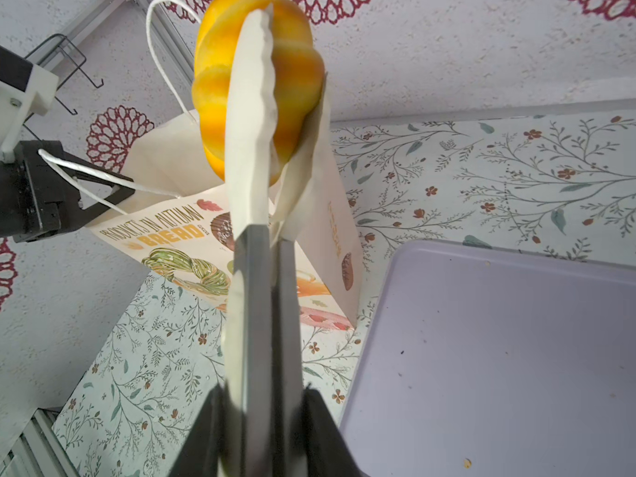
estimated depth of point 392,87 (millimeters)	590
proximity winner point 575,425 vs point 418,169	point 575,425
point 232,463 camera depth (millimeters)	64
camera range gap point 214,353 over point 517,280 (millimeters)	80
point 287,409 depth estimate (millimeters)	74
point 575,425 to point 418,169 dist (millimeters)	333
